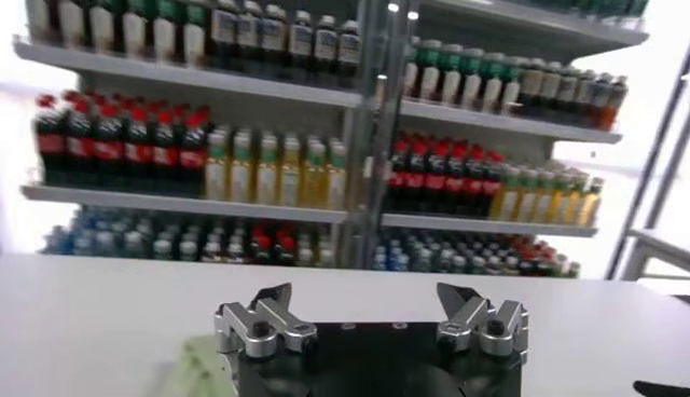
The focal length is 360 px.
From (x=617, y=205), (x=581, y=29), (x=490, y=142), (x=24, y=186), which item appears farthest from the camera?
(x=617, y=205)

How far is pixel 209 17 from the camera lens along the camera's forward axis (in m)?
0.96

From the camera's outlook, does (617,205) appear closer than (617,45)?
No

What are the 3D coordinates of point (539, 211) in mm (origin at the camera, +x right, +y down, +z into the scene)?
(706, 28, 1283)

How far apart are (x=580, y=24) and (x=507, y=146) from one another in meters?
0.53

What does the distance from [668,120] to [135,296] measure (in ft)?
5.09

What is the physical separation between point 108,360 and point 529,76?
1.31 metres

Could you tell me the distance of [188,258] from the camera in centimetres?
107.7

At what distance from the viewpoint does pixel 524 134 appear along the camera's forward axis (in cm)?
156.6

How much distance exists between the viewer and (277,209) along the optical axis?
1.07 metres

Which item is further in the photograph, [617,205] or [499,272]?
[617,205]

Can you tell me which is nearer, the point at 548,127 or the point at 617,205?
the point at 548,127

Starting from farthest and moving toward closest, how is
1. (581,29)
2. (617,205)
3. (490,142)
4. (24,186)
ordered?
(617,205), (490,142), (581,29), (24,186)

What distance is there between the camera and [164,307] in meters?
0.44

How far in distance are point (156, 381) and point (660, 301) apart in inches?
33.14

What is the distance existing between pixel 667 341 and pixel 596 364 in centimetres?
18.0

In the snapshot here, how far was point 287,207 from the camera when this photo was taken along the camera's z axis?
1.09 meters

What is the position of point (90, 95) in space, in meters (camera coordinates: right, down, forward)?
(-0.810, -0.345, 1.119)

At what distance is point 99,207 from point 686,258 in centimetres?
185.4

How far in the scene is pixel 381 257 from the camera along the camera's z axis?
47.80 inches

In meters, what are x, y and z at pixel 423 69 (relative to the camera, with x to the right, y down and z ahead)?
(0.244, -0.419, 1.106)

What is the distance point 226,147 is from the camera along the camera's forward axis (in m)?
1.05

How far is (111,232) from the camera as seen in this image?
3.546 feet
